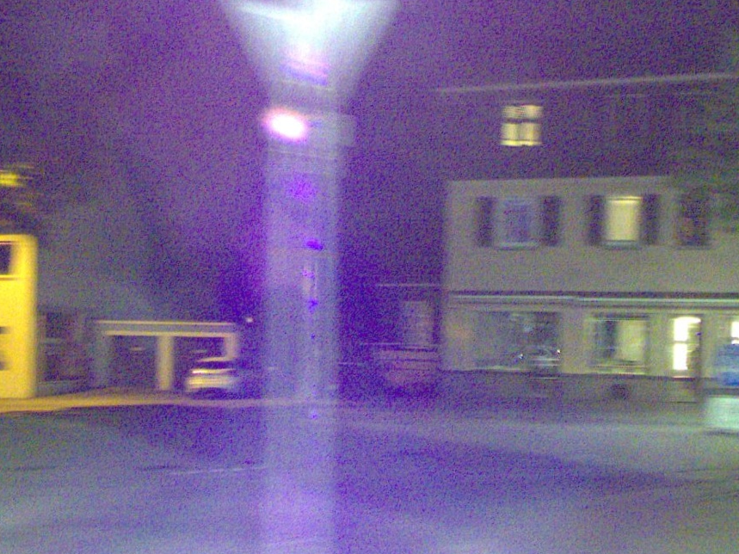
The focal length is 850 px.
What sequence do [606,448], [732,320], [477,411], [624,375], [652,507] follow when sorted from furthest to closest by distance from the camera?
[732,320]
[624,375]
[477,411]
[606,448]
[652,507]

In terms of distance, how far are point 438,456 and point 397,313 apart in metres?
18.4

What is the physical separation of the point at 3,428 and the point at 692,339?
20.8 m

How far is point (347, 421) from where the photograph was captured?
1702cm

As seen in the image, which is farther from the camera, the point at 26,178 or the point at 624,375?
the point at 624,375

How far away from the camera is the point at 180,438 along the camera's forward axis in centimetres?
1340

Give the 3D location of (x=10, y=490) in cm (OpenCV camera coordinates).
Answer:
(-367, 209, 829)

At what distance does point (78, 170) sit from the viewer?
21.2m

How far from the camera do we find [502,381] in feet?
88.5

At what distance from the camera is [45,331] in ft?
101

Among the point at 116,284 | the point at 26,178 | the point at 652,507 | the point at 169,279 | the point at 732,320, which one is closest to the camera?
the point at 652,507

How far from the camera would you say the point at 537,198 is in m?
27.1

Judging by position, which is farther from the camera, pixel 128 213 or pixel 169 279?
pixel 169 279

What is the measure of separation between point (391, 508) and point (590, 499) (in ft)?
7.06

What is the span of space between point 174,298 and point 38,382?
33490 millimetres

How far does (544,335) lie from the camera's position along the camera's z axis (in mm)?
28087

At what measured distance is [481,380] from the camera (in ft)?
88.9

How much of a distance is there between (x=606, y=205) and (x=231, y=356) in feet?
43.7

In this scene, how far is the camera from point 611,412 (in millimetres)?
19545

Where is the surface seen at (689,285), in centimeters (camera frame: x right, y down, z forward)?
(947, 30, 2601)

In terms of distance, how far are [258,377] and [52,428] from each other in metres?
18.4

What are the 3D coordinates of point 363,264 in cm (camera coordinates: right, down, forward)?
(-32, -50, 3810)

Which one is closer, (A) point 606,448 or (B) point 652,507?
(B) point 652,507
